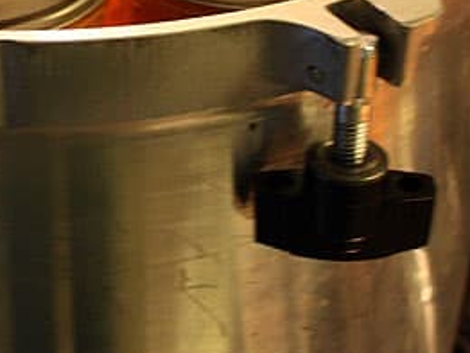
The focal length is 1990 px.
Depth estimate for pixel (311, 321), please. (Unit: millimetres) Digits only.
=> 475
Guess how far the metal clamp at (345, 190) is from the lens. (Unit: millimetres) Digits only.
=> 419
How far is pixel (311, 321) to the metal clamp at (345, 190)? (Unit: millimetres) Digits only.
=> 66
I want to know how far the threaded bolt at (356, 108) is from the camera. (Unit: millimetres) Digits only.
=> 421
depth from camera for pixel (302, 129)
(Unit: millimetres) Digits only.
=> 444
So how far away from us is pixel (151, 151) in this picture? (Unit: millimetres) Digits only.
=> 437
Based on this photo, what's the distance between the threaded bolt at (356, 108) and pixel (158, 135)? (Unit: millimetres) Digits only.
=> 44
